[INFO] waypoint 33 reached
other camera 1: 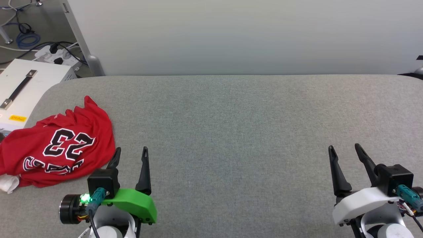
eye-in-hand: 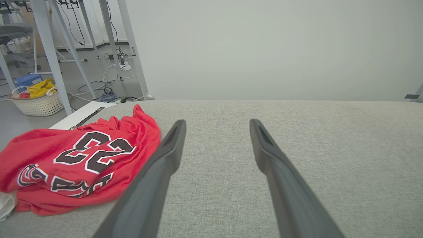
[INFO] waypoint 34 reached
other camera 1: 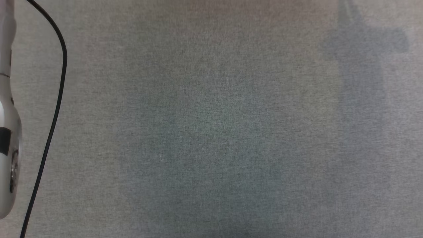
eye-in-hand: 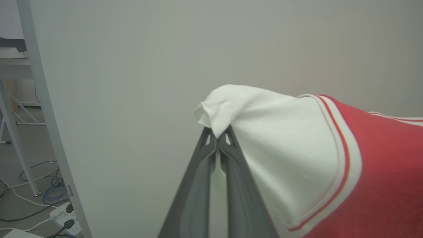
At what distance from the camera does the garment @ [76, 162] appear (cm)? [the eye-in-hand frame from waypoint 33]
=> 20.9 centimeters
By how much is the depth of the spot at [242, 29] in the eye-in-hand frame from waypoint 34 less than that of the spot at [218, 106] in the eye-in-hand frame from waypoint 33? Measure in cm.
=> 12.1 centimeters
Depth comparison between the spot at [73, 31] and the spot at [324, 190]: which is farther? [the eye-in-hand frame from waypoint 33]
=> the spot at [73, 31]
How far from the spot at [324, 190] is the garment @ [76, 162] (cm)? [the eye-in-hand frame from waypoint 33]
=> 34.7 centimeters
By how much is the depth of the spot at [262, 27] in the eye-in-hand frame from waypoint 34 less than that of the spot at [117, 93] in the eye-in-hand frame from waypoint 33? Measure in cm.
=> 102.7 centimeters
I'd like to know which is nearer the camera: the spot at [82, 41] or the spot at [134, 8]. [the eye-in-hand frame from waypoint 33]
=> the spot at [134, 8]
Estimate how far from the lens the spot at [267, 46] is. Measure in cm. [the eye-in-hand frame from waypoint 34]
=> 31.9 centimeters
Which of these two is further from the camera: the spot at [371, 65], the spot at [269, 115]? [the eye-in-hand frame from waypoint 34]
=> the spot at [371, 65]
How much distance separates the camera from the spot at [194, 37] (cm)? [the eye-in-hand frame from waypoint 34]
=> 30.4 centimeters
